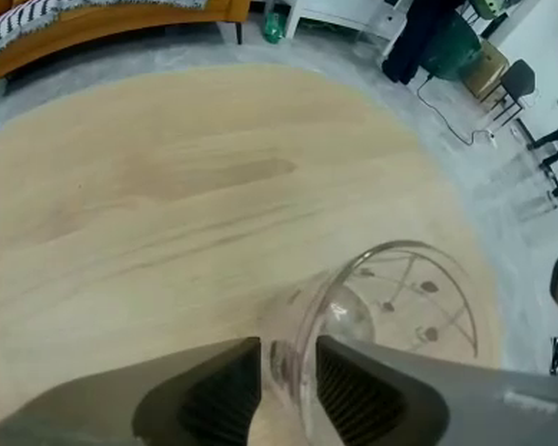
1. Which one is farther, camera-wise: pixel (161,218) or pixel (346,151)? Tell me briefly.
Ranking pixel (161,218) and pixel (346,151) by depth, the farther comes out as pixel (346,151).
2. i need the depth for pixel (237,227)
Roughly is fine. Tell me briefly.
The estimated depth of pixel (237,227) from the camera is 15 cm.
3. Which is the closer of the two, pixel (86,178) or pixel (479,136)? Tell me briefly.
Of pixel (86,178) and pixel (479,136), the lower depth value goes to pixel (86,178).
4. What depth does the camera see pixel (178,266) at? Roughly is fine. Tell me briefly.
Pixel (178,266) appears at a camera distance of 13 cm.
5. depth from camera for pixel (101,174)
Roughly is fine. Tell me briefly.
From where the picture was taken, pixel (101,174) is about 14 cm away.
6. If I drew a straight line from pixel (178,266) to pixel (161,218), how long would it be? Roughly is fine. Tell me briefly.
The Euclidean distance from pixel (178,266) to pixel (161,218) measures 4 cm.
